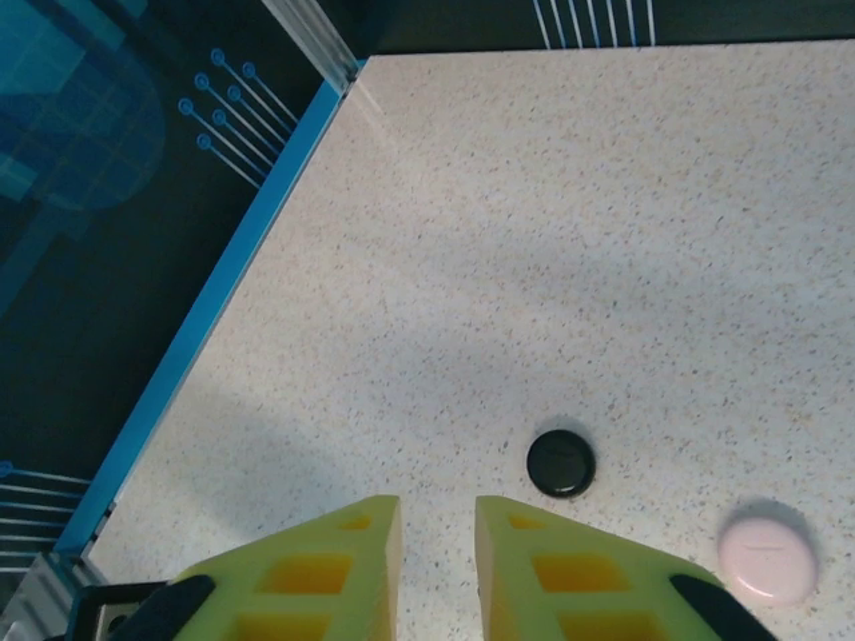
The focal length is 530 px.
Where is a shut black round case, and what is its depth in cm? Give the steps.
Location: (561, 464)
Opposite edges: (527, 463), (595, 463)
Size in the image = 595 − 527 = 68 px
Real size ≈ 4.7 cm
Depth = focal length × real size ÷ size in the image = 530 × 4.7 ÷ 68 = 36.6 cm
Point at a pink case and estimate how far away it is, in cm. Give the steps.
Location: (767, 557)
Opposite edges: (747, 594), (789, 527)
Size in the image = √((789 − 747)² + (594 − 527)²) = 79 px
Real size ≈ 4.5 cm
Depth = focal length × real size ÷ size in the image = 530 × 4.5 ÷ 79 = 30.2 cm
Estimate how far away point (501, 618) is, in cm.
6.2
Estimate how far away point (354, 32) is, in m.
0.69
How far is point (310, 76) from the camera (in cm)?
73.2
